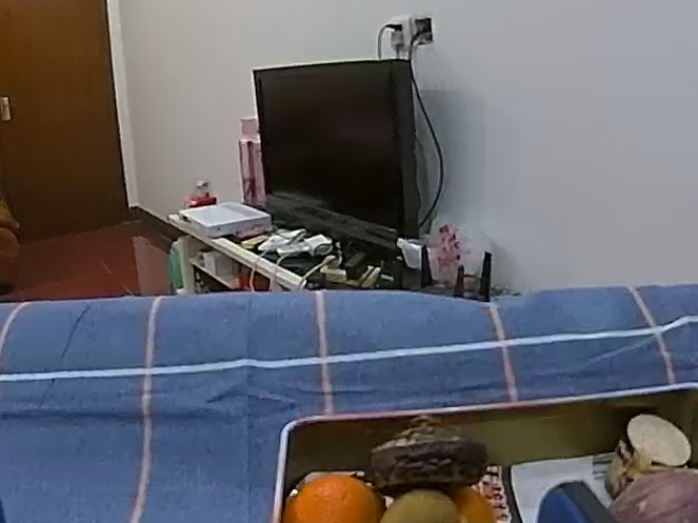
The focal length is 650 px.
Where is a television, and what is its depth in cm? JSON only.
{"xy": [336, 127], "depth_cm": 174.2}
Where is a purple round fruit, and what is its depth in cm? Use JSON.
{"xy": [669, 513], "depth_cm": 16.3}
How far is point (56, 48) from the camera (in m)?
3.98
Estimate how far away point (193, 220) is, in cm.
224.2
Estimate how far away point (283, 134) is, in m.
2.01
